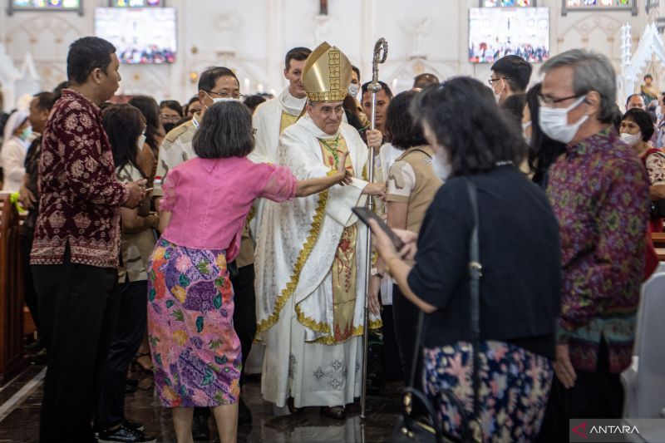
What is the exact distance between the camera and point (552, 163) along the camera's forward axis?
129 inches

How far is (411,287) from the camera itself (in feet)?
8.17

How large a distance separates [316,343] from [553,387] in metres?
1.95

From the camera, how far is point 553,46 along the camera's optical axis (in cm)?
1888

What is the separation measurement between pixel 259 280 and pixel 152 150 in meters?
1.60

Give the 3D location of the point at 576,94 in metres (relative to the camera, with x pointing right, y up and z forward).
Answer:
(0.82, 0.43, 3.03)

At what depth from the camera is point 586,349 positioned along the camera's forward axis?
9.49 ft

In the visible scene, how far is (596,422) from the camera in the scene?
2926 millimetres

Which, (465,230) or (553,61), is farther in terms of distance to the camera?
(553,61)

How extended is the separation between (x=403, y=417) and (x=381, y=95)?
4305 millimetres

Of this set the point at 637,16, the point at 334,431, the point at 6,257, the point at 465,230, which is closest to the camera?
the point at 465,230

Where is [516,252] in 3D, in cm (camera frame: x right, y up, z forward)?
(51, -9, 250)

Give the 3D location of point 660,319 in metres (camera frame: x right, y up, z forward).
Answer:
(1.32, -0.40, 3.63)

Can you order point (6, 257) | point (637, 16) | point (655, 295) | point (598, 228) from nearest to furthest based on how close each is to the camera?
point (598, 228) < point (655, 295) < point (6, 257) < point (637, 16)

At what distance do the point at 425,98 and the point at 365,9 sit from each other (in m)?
16.8

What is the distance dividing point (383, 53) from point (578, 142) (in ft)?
7.71

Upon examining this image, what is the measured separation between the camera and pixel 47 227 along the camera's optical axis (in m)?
3.90

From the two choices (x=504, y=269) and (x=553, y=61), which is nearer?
(x=504, y=269)

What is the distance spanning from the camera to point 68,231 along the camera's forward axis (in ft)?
12.8

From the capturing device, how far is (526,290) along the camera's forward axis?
8.23ft

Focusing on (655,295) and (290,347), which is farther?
(290,347)

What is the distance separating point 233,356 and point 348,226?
1.27 meters

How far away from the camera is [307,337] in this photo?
4949mm
